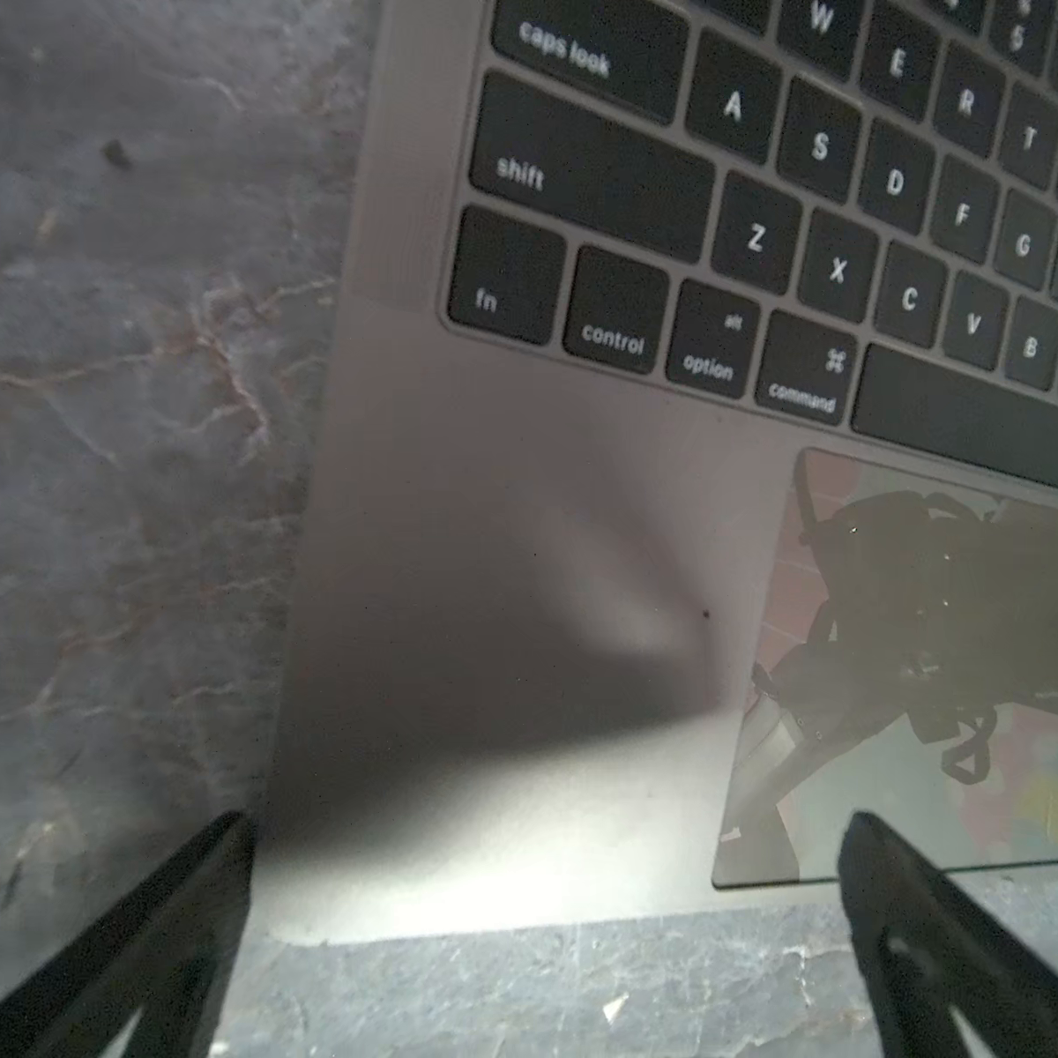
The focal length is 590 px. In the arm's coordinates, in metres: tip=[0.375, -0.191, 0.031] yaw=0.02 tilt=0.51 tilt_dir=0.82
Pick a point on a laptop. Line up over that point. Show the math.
Laptop: at (847, 457)
Spot straight below the gripper: (517, 804)
Offset right in the picture ~ 0.068 m
Offset up in the picture ~ 0.059 m
Picture right, in the arm's axes = (cos(yaw), sin(yaw)) = (cos(0.02), sin(0.02)) = (1.000, 0.020)
Picture up, in the arm's axes = (-sin(yaw), cos(yaw)) = (-0.020, 1.000)
Move = offset right * picture right + offset up * picture up = 0.068 * (1.000, 0.020) + 0.059 * (-0.020, 1.000) = (0.067, 0.060) m
Target = tip + move = (0.375, -0.191) + (0.067, 0.060) = (0.442, -0.131) m
Length of the move = sqrt(0.067**2 + 0.060**2) = 0.090 m
Already lined up (within 0.02 m)? 0.090 >= 0.02, so no
